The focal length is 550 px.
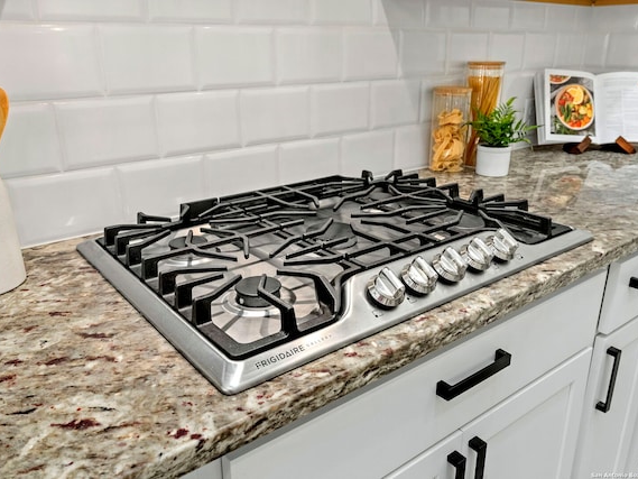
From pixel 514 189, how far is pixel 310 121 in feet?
1.82

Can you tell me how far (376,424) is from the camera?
73 centimetres

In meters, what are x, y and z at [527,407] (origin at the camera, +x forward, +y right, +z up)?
(0.99, 0.38, -0.30)

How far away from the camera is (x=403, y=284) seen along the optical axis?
2.52 ft

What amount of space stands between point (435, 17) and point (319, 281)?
1.07 meters

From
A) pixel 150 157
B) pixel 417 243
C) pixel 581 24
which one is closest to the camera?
pixel 417 243

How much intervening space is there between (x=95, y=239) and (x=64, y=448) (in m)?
0.56

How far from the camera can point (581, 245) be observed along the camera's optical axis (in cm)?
102

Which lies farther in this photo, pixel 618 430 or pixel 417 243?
pixel 618 430

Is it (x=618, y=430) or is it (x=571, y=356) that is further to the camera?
(x=618, y=430)

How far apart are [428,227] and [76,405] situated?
686 mm

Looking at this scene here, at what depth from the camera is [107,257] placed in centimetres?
93

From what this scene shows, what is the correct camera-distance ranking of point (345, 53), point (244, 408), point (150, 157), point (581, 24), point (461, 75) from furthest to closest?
1. point (581, 24)
2. point (461, 75)
3. point (345, 53)
4. point (150, 157)
5. point (244, 408)

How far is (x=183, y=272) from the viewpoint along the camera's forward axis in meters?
0.78

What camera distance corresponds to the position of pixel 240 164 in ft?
4.14

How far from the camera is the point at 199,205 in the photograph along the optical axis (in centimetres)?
111

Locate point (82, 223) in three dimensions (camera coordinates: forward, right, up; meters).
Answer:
(1.09, -0.46, 0.03)

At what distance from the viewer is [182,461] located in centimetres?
52

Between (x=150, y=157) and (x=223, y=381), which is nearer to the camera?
(x=223, y=381)

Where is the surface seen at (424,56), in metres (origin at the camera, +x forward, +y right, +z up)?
(1.52, 0.29, 0.51)

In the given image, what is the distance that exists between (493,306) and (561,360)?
0.34 m

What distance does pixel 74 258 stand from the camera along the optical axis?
38.8 inches

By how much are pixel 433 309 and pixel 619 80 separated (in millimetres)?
1579
